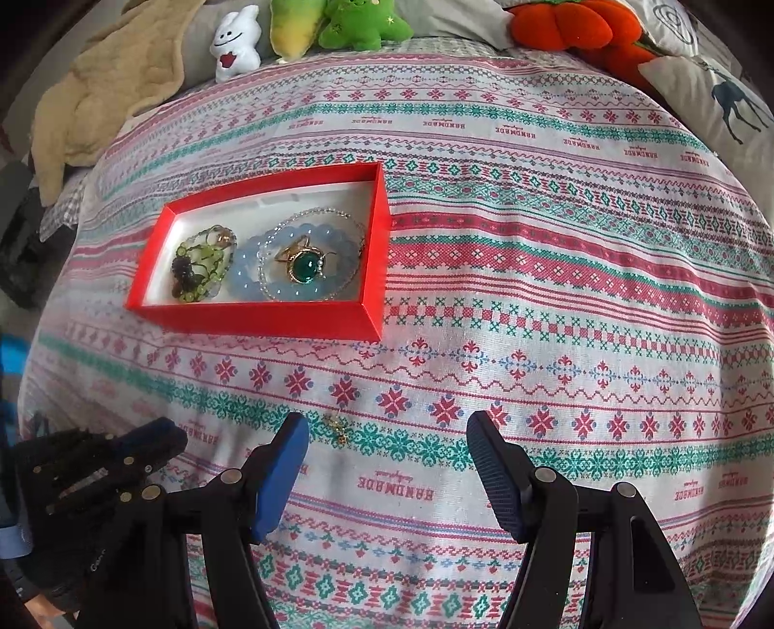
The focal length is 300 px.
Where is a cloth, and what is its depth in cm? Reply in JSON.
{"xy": [581, 269], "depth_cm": 16.9}
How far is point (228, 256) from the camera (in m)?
0.17
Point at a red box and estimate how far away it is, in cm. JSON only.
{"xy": [356, 320], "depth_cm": 14.5}
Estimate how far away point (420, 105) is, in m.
0.24
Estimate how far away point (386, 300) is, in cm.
18.6
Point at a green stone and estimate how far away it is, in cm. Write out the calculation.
Position in the image: (305, 267)
Edge pixels: (304, 283), (307, 251)
Size in the image = sqrt((307 - 304)**2 + (283 - 251)**2) = 32 px
Physical size ~ 1.7 cm
Depth = focal length * physical size / size in the image = 300 * 1.7 / 32 = 15.9 cm
